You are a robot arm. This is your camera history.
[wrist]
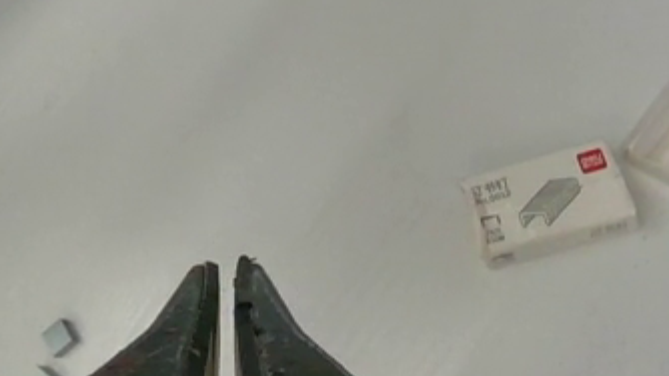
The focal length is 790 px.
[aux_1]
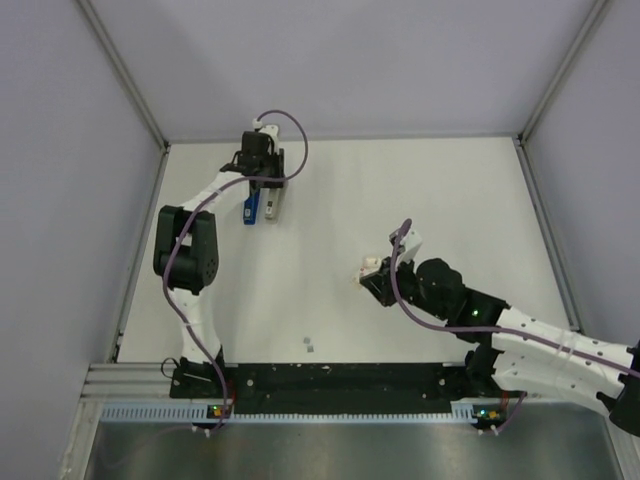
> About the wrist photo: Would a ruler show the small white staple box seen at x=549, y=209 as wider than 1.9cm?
yes
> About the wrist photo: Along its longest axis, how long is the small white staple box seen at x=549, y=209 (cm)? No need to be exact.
about 5cm
